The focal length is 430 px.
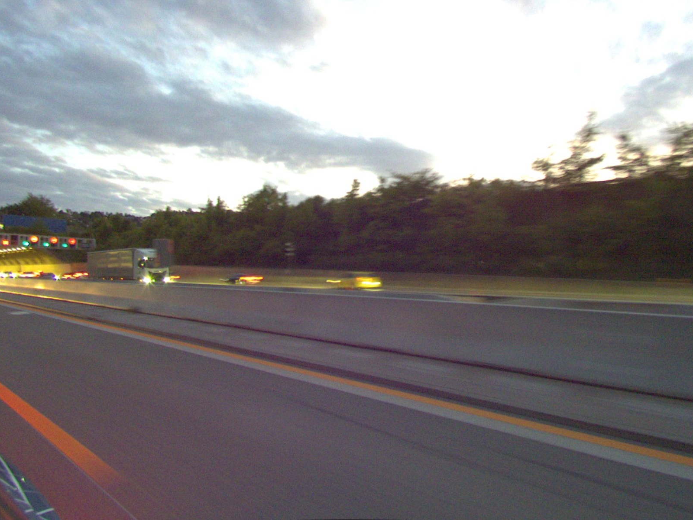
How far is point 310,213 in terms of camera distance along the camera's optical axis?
59.0 m

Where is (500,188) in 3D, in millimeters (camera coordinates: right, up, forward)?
(15271, 6908, 42632)

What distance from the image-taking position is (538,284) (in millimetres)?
30735

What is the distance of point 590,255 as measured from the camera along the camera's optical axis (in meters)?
31.6

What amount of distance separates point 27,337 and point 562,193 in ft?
142

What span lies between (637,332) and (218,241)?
67960 mm

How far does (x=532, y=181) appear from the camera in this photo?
137ft

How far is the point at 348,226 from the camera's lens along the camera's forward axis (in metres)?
52.2

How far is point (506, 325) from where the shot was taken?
5665 millimetres

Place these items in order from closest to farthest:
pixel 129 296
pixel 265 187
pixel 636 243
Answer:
pixel 129 296 → pixel 636 243 → pixel 265 187

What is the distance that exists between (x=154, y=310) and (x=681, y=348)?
11.8 metres

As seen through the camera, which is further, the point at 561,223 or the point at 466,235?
the point at 466,235

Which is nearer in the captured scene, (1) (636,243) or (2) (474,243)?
(1) (636,243)

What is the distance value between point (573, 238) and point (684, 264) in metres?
7.30

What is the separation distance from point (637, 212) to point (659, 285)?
7.58m

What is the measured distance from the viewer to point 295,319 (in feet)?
27.8

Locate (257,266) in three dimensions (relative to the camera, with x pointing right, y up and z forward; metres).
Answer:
(-11.48, -0.85, 56.03)

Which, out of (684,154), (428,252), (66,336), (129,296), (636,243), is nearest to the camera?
(66,336)

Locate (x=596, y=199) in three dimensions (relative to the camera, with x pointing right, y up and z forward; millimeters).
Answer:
(22957, 5368, 39348)

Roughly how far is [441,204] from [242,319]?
130 ft

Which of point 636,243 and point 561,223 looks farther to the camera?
point 561,223

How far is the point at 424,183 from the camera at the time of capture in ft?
175

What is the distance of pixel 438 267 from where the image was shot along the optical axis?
39386mm
